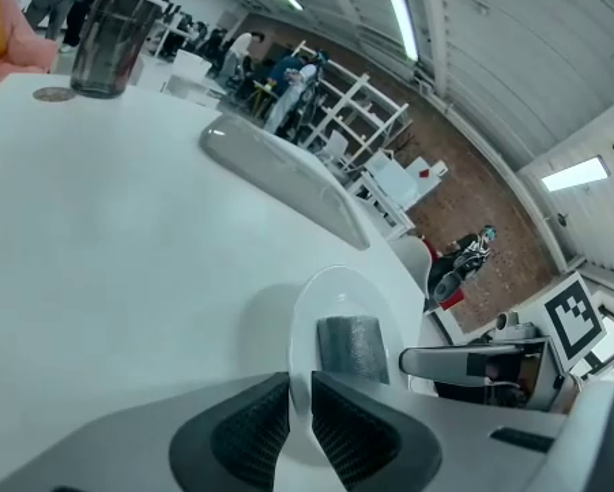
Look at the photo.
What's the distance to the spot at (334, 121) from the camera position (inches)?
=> Depth: 146.9 inches.
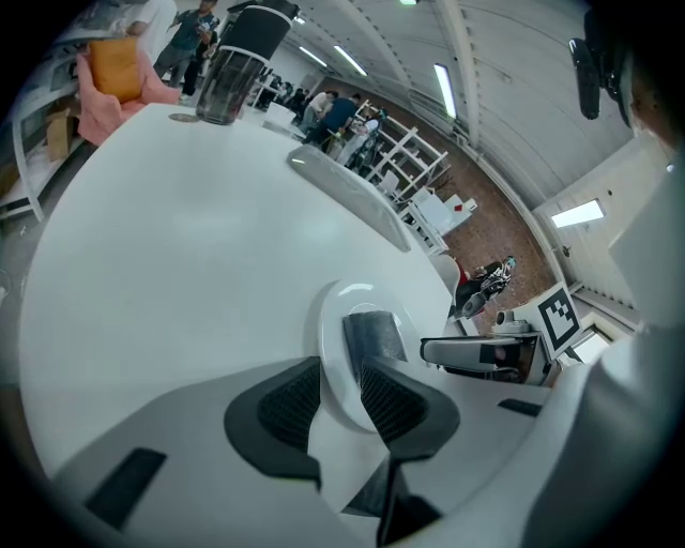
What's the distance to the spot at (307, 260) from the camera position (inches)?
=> Depth: 6.5 inches.
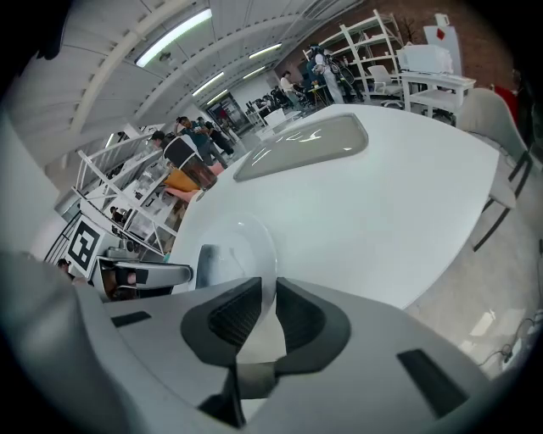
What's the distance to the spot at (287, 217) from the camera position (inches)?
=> Depth: 7.7 inches.
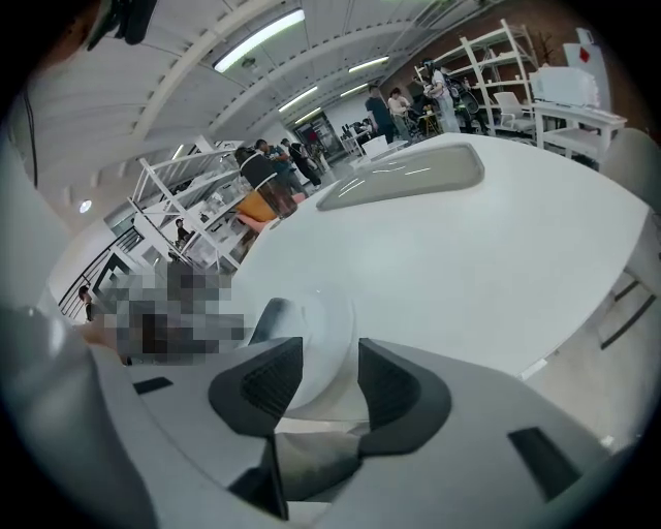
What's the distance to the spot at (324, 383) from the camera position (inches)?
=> Depth: 4.2 inches.
